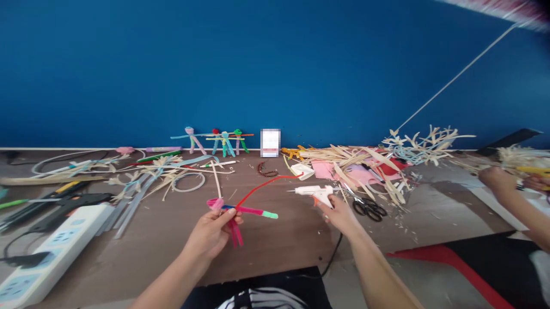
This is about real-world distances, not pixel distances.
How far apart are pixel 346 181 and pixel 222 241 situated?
1.460ft

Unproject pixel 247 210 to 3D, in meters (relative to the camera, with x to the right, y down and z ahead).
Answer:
(-0.065, 0.147, 0.266)

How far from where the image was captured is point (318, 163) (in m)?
0.586

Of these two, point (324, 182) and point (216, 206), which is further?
point (324, 182)

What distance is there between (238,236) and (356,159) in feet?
1.857

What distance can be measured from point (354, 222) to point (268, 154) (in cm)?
39.7

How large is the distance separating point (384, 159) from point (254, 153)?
0.541 meters

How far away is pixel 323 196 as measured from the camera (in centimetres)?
36.8

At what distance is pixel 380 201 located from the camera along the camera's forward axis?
0.466 m

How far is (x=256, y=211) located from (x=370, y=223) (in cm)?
35.8

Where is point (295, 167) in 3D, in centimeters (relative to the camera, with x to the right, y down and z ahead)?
(5.1, 7.3, 50.6)

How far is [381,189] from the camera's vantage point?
0.514 m

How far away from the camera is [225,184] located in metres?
0.445

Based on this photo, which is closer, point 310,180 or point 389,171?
point 310,180

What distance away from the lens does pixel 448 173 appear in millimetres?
645

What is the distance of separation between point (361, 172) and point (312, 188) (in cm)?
29.3

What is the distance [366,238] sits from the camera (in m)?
0.278

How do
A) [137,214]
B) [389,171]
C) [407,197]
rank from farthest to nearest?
[389,171]
[407,197]
[137,214]

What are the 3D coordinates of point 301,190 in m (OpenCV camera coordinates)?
(0.055, 0.140, 0.384)

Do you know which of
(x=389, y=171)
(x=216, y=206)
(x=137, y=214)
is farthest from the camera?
(x=389, y=171)

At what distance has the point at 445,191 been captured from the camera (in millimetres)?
554

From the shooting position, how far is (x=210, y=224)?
248 millimetres

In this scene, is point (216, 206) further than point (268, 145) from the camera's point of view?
No
